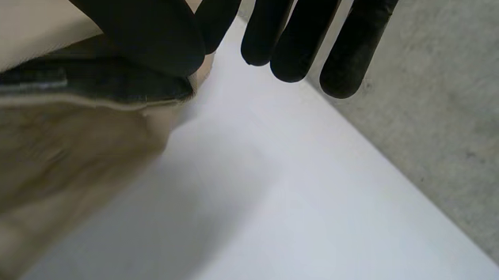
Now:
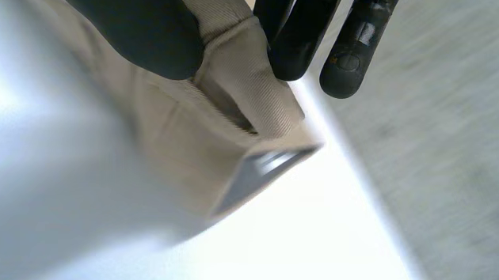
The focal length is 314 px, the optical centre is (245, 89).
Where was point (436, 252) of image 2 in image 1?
[438, 177]
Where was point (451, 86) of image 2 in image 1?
[410, 30]
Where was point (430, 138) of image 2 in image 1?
[406, 81]
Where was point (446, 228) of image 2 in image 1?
[441, 153]
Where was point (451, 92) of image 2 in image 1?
[412, 36]
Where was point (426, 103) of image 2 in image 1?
[393, 51]
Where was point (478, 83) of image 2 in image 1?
[430, 21]
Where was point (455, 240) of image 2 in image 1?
[451, 161]
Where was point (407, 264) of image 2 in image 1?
[418, 195]
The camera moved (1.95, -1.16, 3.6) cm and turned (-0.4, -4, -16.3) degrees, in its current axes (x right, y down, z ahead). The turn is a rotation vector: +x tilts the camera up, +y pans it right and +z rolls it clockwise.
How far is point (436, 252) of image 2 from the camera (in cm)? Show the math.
Match in image 1: (438, 177)
Lens distortion: small
Corrected for the turn = (438, 177) rotated by (0.4, 4, 16.3) degrees = (435, 234)
Disparity in y = 234 - 252 = -18 px
Pixels from centre = 234 - 89 = 145 px
Depth = (focal length * move down - pixels from centre * move ahead) / disparity = (314 * (-1.16) - 145 * 3.6) / (-18) = (-364.24 - 522) / (-18) = -886.24 / (-18) = 49.2 cm
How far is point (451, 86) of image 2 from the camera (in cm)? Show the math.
Match in image 1: (410, 30)
Lens distortion: small
Corrected for the turn = (410, 30) rotated by (0.4, 4, 16.3) degrees = (450, 79)
Disparity in y = 79 - 86 = -7 px, too small to triangulate
Depth by eye ~ 48.8 cm
